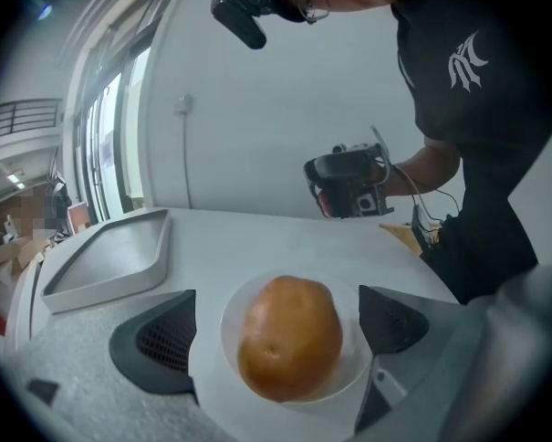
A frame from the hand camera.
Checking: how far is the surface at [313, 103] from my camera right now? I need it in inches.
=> 17.1
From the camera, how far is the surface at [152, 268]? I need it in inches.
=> 6.7
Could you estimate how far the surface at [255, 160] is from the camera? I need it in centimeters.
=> 54.3
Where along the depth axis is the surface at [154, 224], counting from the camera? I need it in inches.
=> 13.7
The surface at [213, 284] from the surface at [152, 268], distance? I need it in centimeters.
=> 10.3
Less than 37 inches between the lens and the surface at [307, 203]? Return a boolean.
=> True
